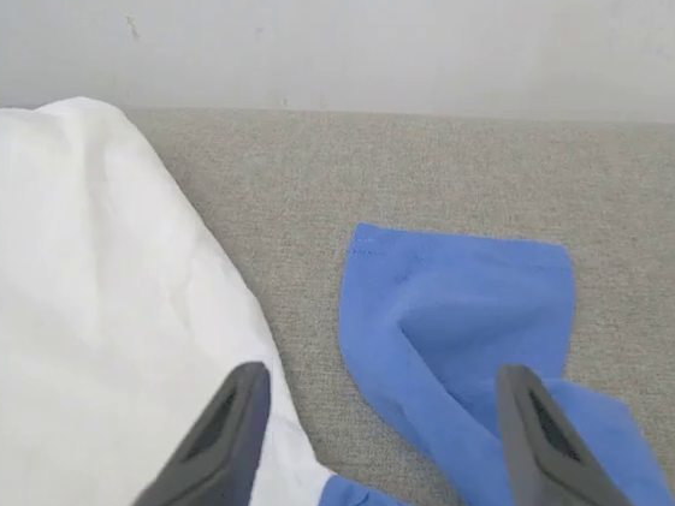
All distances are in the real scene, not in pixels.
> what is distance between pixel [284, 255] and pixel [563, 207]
around 0.152 meters
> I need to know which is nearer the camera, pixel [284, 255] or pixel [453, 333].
pixel [453, 333]
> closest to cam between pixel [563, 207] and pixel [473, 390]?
pixel [473, 390]
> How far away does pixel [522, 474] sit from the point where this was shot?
around 0.086 meters
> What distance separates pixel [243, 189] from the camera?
around 0.325 meters
